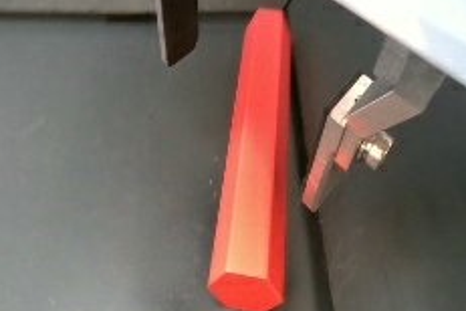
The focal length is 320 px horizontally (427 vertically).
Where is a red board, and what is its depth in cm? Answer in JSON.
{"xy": [249, 261], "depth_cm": 12.9}
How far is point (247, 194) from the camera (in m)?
0.144
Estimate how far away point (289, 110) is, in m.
0.211
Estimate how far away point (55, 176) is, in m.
0.188
